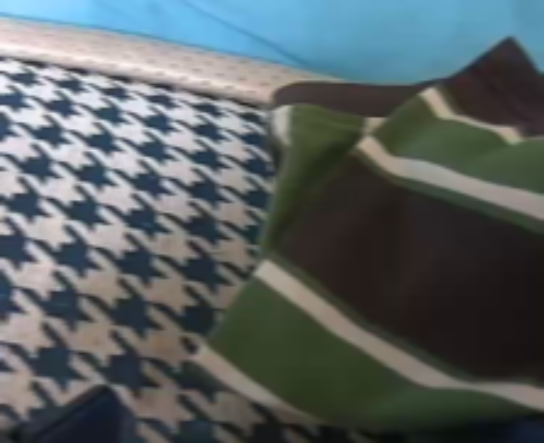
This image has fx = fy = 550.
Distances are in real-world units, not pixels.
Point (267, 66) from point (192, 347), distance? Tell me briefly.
About 19.6 cm, straight-line.
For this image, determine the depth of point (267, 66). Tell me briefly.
Maybe 32.8 cm.
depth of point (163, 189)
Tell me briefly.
23.9 cm from the camera.
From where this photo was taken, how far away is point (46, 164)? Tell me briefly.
The depth is 22.7 cm.
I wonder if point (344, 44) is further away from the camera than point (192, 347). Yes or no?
yes
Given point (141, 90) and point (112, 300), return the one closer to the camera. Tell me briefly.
Point (112, 300) is closer to the camera.
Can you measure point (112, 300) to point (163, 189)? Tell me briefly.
The distance is about 6.2 cm.
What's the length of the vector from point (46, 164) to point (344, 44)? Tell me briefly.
roughly 20.4 cm
